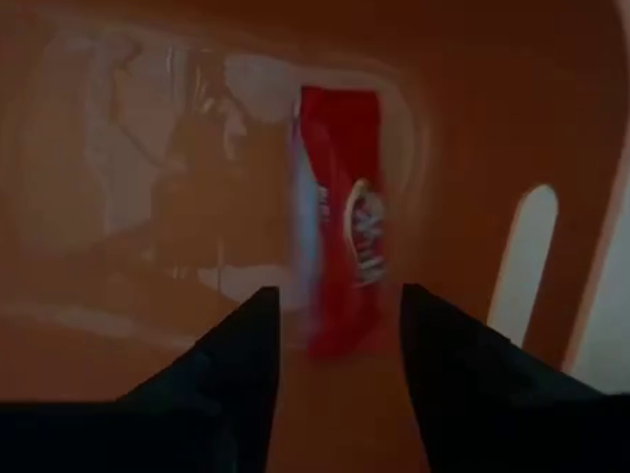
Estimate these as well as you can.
Determine the length of the red candy wrapper. Tell me briefly.
=> 8.9 cm or so.
how wide the red candy wrapper is? Tell me briefly.
=> Just about 2.9 cm.
what depth is the red candy wrapper at
Tell me briefly.
=> I'd estimate 14.7 cm.
